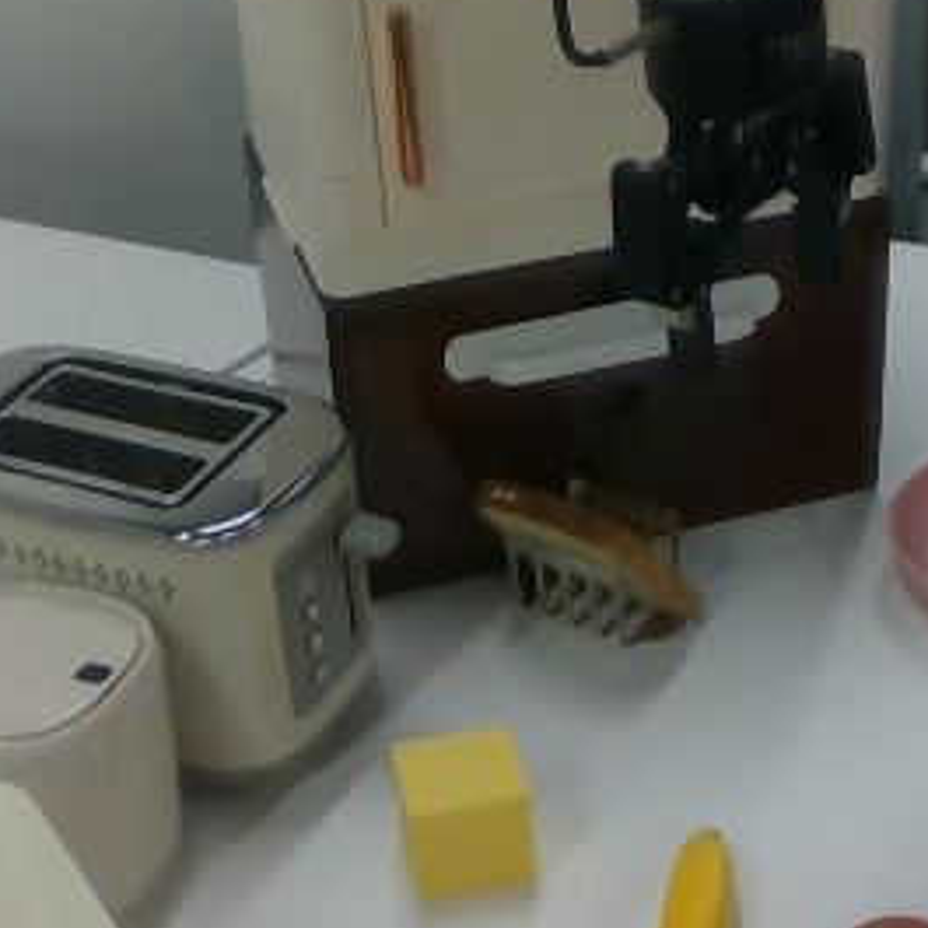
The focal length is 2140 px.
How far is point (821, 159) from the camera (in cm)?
91.7
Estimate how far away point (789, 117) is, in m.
0.90
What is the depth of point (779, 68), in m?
0.85
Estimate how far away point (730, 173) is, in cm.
88.4
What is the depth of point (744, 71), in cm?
84.8
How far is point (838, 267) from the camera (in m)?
0.96
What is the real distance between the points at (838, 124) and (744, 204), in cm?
8.4
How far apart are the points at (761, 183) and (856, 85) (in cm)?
7.8
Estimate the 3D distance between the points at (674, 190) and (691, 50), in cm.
5.6
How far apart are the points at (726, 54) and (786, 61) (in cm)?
2.5
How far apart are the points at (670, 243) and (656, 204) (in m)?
0.02
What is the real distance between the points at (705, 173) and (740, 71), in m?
0.05
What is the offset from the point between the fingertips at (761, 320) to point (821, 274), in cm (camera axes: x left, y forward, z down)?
-3.0, 2.1, -2.2
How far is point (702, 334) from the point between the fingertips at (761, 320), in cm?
5.4
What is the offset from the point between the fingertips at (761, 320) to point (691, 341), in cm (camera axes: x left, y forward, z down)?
3.7, -4.3, 1.2
